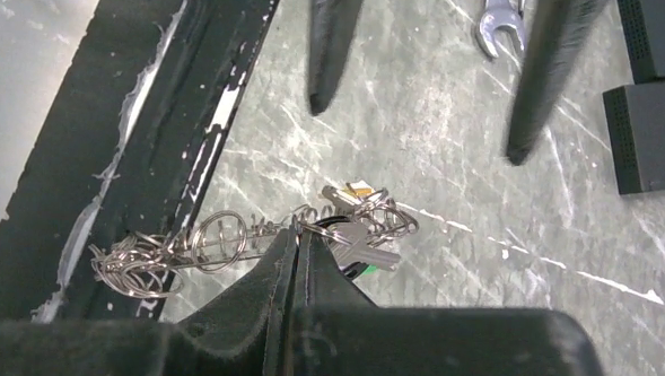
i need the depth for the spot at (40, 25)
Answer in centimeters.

Around 33.8 cm.

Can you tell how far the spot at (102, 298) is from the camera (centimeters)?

Around 33.5 cm.

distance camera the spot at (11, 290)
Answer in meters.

Around 0.318 m.

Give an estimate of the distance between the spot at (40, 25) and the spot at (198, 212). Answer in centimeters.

Around 17.3 cm.

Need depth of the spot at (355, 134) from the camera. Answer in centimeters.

Around 39.9 cm.

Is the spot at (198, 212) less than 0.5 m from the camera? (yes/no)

Yes.

